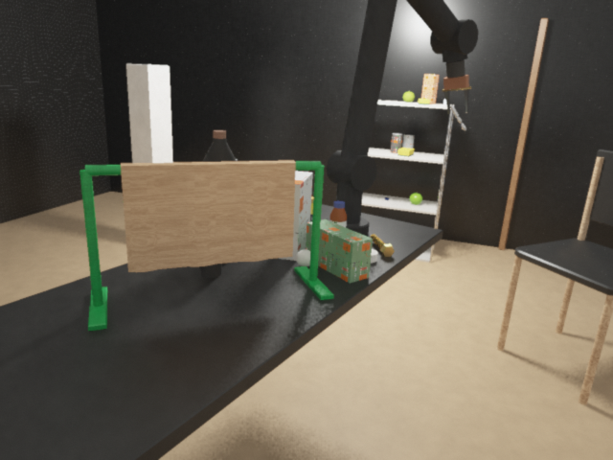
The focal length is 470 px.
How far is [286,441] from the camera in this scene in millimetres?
1468

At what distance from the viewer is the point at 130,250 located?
87.4 cm

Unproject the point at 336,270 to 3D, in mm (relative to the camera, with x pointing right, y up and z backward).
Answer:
(71, -95, -1110)

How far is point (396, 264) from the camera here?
120.7 centimetres

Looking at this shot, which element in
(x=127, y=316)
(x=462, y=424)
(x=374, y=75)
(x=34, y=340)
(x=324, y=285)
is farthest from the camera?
(x=462, y=424)

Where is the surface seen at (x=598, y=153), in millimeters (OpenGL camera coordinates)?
(1211, 316, -1966)

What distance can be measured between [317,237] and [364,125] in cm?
45.1

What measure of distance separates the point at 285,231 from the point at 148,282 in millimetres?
325

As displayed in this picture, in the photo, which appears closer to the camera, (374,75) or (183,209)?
(183,209)

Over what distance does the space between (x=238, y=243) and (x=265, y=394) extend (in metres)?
0.916

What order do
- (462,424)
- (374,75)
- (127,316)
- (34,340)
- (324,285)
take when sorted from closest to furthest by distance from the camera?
(34,340) < (127,316) < (324,285) < (374,75) < (462,424)

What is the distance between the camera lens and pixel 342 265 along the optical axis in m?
1.090

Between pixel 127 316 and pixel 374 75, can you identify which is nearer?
pixel 127 316

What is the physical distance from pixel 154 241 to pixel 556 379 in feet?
5.533

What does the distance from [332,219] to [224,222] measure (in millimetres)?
428

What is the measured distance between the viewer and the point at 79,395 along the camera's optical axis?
26.31 inches

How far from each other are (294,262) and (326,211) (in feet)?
1.625

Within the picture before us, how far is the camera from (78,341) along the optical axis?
79.7 cm

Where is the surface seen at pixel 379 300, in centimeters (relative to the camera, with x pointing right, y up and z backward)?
(37.8, -36.3, -243.9)

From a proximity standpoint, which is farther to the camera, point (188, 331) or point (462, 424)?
point (462, 424)

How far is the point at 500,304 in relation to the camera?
2466 mm

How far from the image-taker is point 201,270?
3.511 feet

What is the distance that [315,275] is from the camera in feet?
3.437
